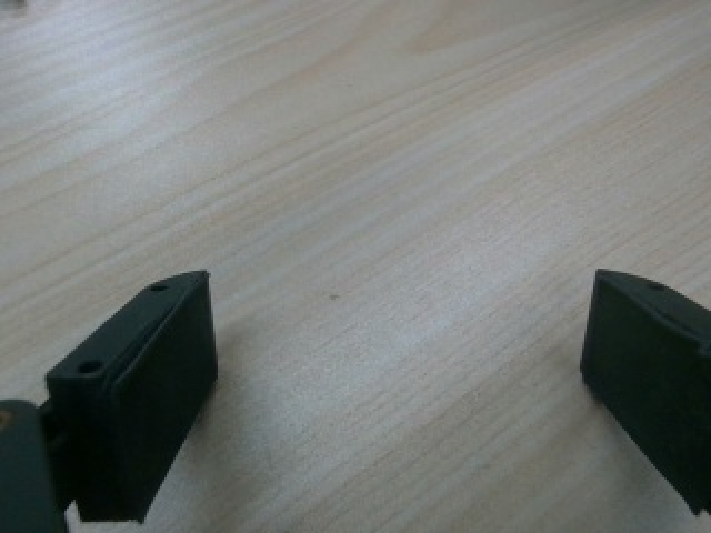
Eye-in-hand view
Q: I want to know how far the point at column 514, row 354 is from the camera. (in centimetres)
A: 10.6 cm
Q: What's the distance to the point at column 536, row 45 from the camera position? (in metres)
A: 0.155 m
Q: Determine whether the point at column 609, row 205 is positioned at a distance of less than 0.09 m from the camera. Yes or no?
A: no
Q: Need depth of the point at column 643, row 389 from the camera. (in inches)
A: 3.0 in
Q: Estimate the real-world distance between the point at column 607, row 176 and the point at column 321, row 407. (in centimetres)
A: 9.7 cm
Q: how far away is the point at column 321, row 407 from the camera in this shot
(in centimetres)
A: 10.1 cm
